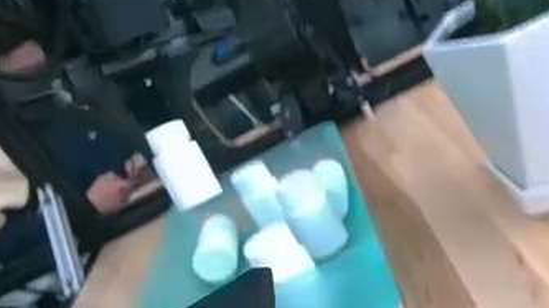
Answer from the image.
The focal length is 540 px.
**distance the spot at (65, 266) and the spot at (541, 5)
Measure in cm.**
62.7 centimeters

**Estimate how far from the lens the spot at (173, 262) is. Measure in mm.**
507 millimeters

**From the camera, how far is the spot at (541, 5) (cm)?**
31.5 centimeters

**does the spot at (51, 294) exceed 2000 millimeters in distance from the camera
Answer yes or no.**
no

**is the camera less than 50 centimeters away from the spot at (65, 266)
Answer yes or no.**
no

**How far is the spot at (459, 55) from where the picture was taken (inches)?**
12.7 inches

